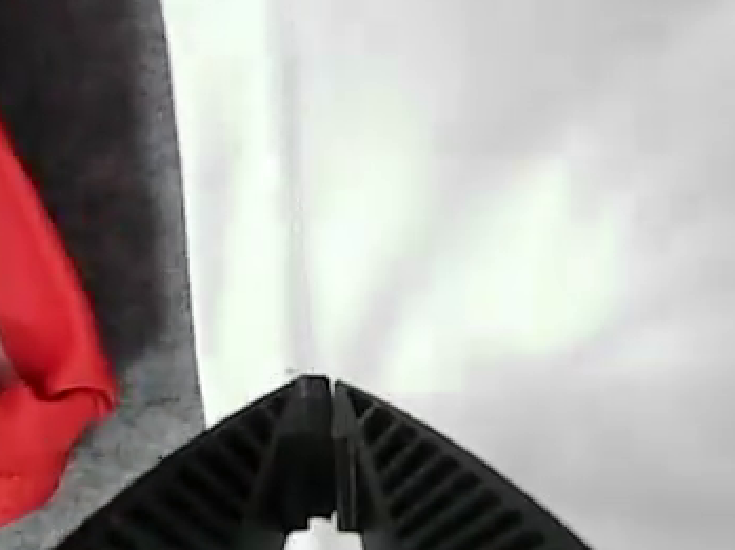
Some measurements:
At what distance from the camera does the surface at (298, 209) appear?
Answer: 0.172 meters
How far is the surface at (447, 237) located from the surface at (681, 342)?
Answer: 0.050 meters
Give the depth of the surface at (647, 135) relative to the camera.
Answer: 0.166 meters
